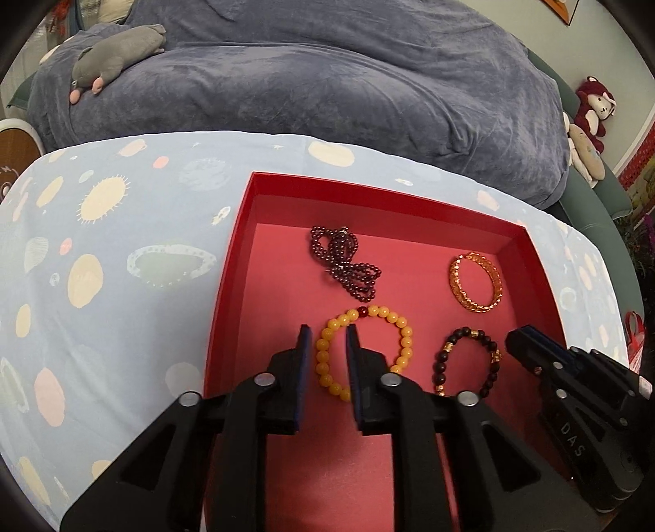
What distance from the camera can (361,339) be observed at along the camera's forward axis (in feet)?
0.501

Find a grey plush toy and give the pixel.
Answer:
[119, 44]

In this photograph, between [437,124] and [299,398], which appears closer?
[299,398]

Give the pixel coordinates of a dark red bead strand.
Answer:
(348, 266)

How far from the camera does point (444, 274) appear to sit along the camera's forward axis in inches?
7.54

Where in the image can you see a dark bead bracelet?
(442, 360)

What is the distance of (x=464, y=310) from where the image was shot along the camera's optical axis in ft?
0.584

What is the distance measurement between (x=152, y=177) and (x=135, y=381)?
0.607ft

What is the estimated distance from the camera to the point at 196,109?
1.662 ft

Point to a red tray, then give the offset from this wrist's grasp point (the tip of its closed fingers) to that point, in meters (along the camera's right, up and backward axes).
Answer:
(367,192), offset (0.026, 0.083, -0.027)

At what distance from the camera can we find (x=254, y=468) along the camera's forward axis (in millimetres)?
42

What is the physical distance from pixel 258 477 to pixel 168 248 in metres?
0.167

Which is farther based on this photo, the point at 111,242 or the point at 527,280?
the point at 527,280

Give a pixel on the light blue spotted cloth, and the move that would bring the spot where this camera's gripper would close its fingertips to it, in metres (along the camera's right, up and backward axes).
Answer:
(122, 286), offset (-0.147, 0.020, -0.005)

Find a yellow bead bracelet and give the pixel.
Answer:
[406,341]

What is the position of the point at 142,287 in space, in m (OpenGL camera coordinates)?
(-0.129, -0.015, -0.140)

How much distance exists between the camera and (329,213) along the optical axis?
174mm

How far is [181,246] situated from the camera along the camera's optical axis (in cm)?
16.2

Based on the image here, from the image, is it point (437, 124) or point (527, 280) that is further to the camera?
point (437, 124)

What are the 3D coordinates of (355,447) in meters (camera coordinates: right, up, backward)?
(0.016, -0.105, -0.117)

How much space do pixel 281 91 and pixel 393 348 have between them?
0.627 m

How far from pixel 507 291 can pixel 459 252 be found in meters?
0.066

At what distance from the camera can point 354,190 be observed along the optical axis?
156 mm
